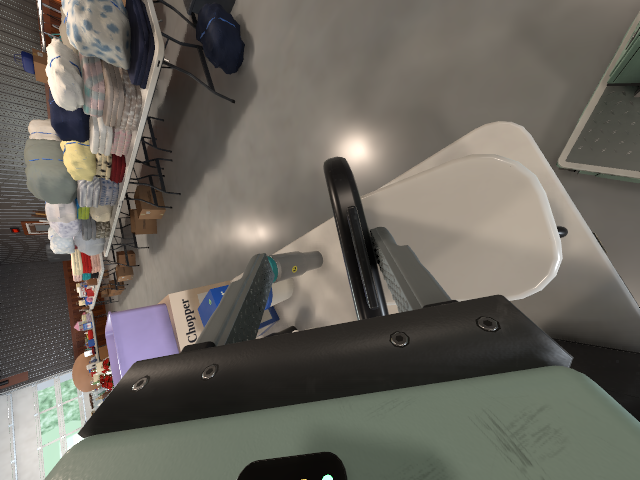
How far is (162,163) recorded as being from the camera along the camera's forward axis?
4105mm

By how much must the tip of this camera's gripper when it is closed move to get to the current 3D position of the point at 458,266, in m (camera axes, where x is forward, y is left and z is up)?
(0.127, -0.173, -0.024)

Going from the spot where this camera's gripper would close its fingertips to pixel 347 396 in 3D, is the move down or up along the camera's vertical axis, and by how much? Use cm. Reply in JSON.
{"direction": "down", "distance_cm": 2.4}

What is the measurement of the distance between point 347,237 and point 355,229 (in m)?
0.014

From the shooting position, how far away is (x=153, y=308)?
3.386 feet

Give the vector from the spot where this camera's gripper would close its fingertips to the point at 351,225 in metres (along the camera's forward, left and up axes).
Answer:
(-0.025, -0.018, 0.017)

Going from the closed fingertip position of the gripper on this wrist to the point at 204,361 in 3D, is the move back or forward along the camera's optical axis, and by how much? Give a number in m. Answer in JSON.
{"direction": "back", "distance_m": 0.089}

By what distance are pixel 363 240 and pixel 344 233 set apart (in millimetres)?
17

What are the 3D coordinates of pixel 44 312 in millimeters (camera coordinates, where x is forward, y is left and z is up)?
(10399, 12783, -3364)

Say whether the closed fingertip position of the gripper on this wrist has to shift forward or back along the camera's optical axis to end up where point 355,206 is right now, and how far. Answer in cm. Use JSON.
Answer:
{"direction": "back", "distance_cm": 2.3}

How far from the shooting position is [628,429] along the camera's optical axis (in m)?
0.033

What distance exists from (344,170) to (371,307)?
3.59 inches

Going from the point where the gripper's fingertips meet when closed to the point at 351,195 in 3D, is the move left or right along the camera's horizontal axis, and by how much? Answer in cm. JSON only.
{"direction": "right", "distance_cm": 2.0}

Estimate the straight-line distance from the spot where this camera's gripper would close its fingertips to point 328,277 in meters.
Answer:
0.660

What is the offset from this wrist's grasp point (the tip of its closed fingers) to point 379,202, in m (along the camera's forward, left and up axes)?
(0.188, -0.090, 0.066)

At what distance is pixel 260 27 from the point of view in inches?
80.75

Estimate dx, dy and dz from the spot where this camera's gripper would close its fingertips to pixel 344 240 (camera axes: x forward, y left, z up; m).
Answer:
(-0.012, -0.015, 0.009)

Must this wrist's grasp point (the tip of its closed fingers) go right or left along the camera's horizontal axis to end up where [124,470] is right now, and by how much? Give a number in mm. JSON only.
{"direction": "left", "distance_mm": 38}

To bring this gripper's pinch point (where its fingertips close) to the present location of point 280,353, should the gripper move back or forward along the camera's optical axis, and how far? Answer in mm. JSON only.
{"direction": "back", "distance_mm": 93}

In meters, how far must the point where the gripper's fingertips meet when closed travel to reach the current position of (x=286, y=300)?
0.859
